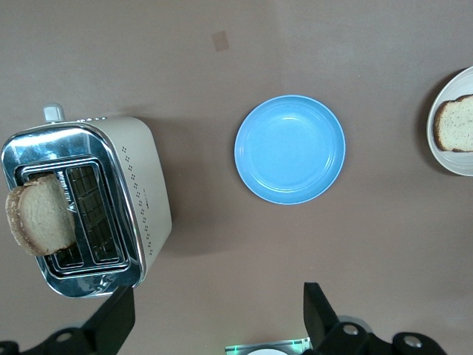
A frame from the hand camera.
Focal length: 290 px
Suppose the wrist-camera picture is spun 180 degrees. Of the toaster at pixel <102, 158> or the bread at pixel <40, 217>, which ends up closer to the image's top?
the bread

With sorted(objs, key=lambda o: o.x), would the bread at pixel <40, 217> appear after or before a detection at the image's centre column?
before

